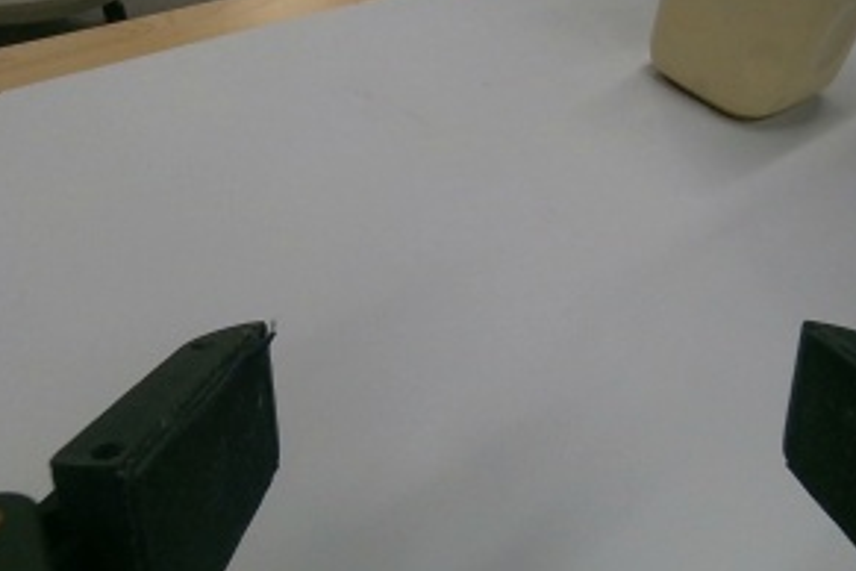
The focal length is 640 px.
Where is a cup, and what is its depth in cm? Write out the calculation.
Location: (763, 33)
Opposite edges: (651, 42), (854, 42)
Span in the image = 854 - 651 = 203 px
Actual span ≈ 9.6 cm
Distance from the camera = focal length × actual span / span in the image = 640 × 9.6 / 203 = 30.3 cm
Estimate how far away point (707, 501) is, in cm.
18.6
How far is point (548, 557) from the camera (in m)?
0.17
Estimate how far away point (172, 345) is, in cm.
21.5
